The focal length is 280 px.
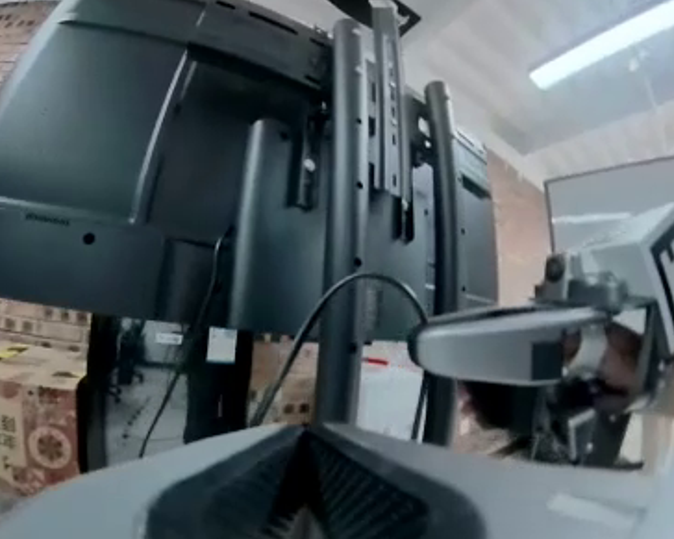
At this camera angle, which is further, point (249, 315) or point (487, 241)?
point (487, 241)

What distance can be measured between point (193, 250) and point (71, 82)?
0.303 metres

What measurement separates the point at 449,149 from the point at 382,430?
79.4cm

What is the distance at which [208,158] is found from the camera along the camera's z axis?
33.1cm

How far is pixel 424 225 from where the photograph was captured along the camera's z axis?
0.533m

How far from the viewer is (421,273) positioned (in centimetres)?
49.9

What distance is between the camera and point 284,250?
0.348m

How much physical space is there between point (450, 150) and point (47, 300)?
595mm

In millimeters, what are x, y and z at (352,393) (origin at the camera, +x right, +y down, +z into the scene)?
(18, 125, 268)

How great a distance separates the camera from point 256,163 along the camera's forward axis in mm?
351

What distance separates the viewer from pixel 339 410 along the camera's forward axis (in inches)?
10.21

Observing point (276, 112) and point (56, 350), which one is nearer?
point (276, 112)

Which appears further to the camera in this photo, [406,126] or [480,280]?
[480,280]

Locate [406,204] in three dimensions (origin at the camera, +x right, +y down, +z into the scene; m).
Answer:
(0.123, -0.114, 0.490)

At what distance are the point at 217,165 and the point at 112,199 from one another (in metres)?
0.141

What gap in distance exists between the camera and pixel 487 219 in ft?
2.507

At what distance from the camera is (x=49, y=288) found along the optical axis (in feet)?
0.628
